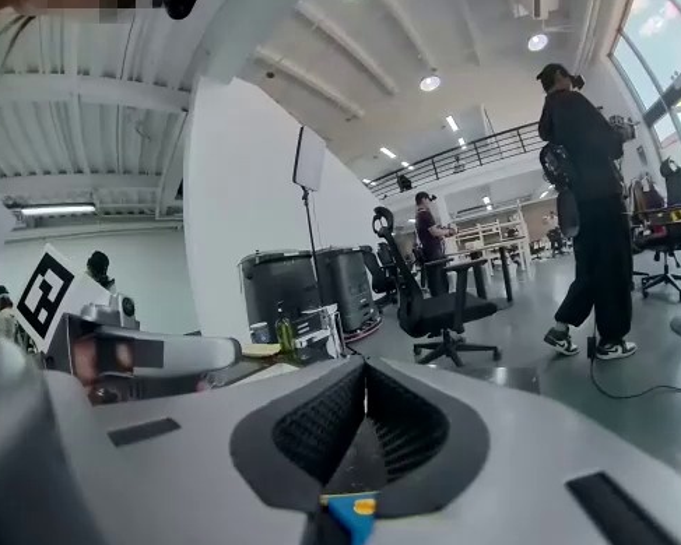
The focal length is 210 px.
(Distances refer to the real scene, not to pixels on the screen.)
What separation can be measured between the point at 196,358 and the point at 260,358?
27.15 inches

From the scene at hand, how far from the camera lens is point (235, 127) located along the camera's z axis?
1.428 metres

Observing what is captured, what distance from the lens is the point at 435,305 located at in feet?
4.274

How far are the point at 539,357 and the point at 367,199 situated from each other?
3.854m

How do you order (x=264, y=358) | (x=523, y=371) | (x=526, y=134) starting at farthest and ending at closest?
(x=526, y=134)
(x=264, y=358)
(x=523, y=371)

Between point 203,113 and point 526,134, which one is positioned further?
point 526,134

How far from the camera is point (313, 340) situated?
555 mm

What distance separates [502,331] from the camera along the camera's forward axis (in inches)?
59.43

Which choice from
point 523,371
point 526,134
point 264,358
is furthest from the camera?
point 526,134

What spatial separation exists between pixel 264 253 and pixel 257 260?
0.254 feet

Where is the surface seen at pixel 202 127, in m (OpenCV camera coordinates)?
(-0.936, -0.925, 1.099)

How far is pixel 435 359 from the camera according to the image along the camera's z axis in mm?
1335

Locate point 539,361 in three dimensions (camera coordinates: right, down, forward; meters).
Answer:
(1.259, 0.605, 0.976)

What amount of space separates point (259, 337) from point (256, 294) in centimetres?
79.7

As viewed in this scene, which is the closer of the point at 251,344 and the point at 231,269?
the point at 251,344

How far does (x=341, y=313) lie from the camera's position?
2.275 m

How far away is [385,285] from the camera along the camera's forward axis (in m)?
3.426

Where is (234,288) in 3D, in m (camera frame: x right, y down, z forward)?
(-0.667, 0.105, 1.274)

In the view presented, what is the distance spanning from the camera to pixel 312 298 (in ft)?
5.957

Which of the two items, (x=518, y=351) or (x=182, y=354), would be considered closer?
(x=182, y=354)

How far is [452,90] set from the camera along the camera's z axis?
4082 mm

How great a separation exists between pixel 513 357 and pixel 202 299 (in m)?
2.014

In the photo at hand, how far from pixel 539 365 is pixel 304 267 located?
1.877m
